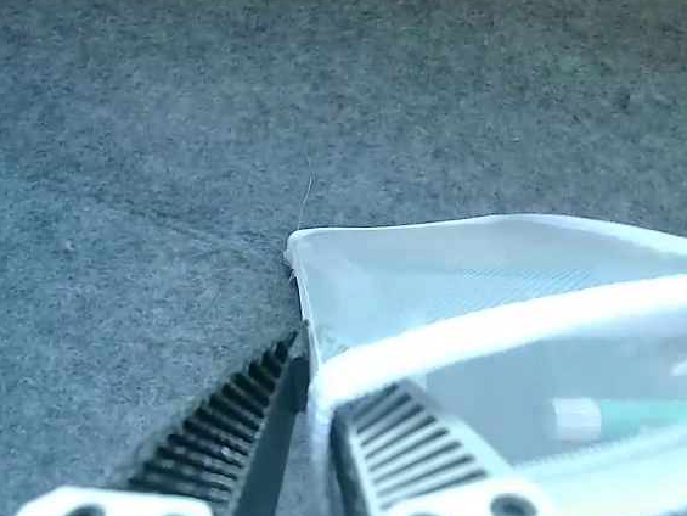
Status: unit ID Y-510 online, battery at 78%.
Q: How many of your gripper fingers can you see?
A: Two
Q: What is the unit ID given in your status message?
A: Y-510
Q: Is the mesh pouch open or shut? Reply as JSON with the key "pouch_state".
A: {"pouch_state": "open"}
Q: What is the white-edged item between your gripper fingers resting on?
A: A grey felt-like surface
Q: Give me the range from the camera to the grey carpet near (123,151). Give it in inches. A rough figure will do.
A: About 12 in
